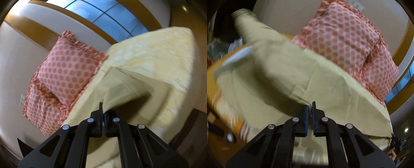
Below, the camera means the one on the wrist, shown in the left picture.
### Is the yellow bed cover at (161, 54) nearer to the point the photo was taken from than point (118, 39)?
yes

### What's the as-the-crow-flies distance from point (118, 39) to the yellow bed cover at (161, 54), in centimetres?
103.3 centimetres

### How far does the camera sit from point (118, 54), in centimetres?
30.6 centimetres

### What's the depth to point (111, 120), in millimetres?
83 millimetres

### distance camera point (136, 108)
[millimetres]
111 millimetres

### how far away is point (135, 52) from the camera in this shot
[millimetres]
209 millimetres

